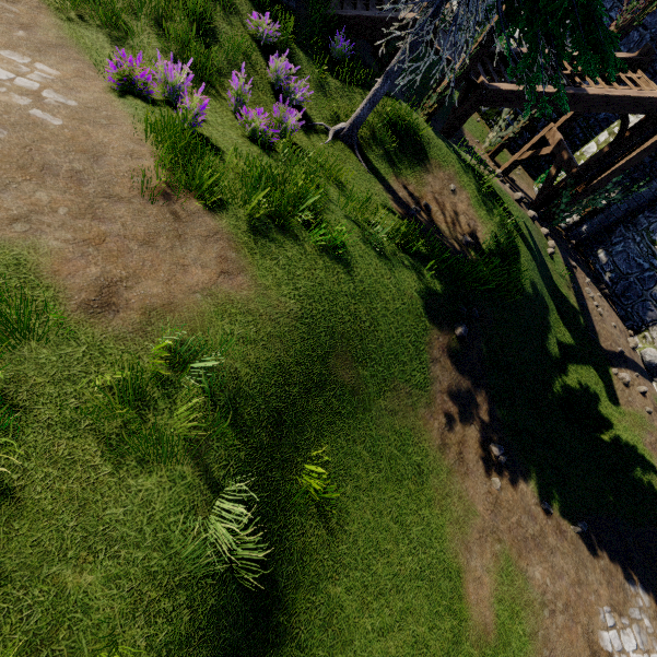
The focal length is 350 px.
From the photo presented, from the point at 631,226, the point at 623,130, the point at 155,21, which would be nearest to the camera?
the point at 155,21

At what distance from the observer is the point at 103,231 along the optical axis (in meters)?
3.79

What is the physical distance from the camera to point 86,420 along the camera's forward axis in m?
2.94

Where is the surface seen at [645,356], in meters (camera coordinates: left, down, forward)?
(-11.92, 1.08, 13.42)

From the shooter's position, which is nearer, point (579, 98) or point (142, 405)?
point (142, 405)

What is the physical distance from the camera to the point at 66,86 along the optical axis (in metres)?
4.87

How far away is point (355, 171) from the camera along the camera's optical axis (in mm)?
8073

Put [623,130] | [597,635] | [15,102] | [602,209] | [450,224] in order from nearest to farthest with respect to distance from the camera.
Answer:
[15,102], [597,635], [450,224], [623,130], [602,209]

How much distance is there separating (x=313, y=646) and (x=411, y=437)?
3058mm

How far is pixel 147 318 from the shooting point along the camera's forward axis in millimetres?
3610

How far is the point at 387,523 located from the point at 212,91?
8141 millimetres

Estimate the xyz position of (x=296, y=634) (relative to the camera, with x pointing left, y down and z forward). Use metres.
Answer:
(0.35, 3.34, 3.77)

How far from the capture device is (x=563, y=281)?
449 inches

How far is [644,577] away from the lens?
7.21 meters

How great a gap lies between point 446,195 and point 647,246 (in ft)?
30.3

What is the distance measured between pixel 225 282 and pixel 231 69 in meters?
5.51

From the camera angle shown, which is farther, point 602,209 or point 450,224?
point 602,209

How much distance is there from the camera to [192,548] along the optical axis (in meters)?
2.83

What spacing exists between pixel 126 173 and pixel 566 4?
6202 mm

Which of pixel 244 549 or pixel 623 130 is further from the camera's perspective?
pixel 623 130

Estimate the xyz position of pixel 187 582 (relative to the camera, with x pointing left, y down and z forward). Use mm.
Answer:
(1162, 2087, 2829)

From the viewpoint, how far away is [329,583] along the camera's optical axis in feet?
13.8

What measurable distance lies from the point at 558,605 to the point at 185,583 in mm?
6268
